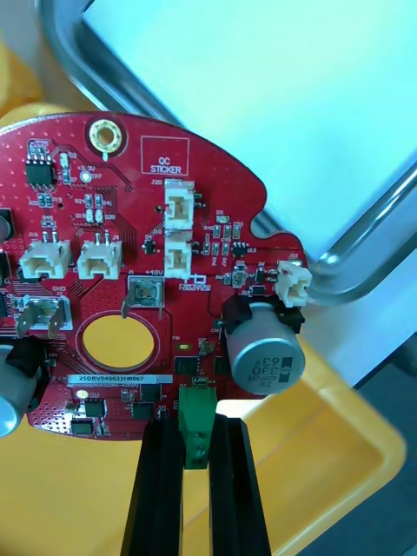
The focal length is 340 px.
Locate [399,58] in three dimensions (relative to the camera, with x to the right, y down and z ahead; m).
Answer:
(0.127, -0.135, 0.216)

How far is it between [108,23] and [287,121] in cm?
12.1

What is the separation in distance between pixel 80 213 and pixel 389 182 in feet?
0.757

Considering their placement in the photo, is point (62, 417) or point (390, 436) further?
point (390, 436)

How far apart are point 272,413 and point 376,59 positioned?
265mm

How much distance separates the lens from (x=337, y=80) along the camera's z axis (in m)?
0.215

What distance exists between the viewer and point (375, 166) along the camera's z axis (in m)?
0.233

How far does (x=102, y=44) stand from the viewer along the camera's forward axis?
0.195m

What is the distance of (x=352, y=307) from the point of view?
0.263 meters

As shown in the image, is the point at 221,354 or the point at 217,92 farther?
the point at 217,92

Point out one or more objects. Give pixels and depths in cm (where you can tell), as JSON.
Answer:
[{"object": "tray", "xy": [347, 270], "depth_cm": 23.3}, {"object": "board", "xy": [147, 287], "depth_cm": 8.8}, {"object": "green connector", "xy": [195, 425]}]

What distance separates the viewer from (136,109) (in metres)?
0.191

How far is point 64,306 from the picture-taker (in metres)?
0.089

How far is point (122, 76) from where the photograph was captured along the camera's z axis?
20.0 centimetres

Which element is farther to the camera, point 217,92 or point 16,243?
point 217,92

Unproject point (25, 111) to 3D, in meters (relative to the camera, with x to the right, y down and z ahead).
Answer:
(-0.096, -0.087, 0.185)

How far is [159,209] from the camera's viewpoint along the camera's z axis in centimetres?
8.0

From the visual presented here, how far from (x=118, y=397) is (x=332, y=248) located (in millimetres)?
193
